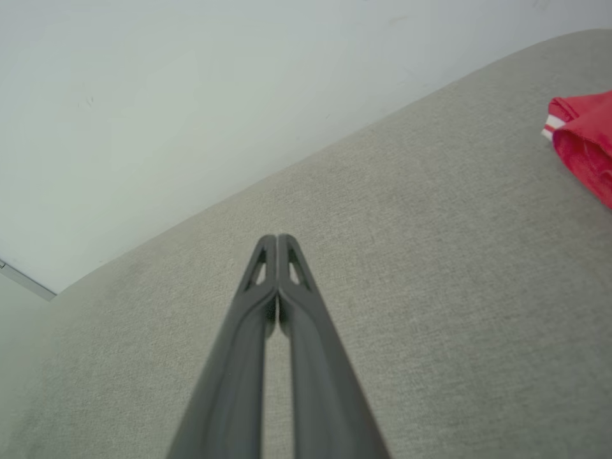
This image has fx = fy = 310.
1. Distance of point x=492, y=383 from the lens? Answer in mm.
The camera is separated from point x=492, y=383 by 174 millimeters.
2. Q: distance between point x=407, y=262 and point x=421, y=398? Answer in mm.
A string stretched from point x=407, y=262 to point x=421, y=398 would measure 94 millimeters.
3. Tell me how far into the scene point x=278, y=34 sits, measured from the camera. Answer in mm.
The distance from the camera to point x=278, y=34 is 528 millimeters.
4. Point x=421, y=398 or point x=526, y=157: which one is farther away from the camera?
Of point x=421, y=398 and point x=526, y=157, the one with the larger depth is point x=526, y=157.
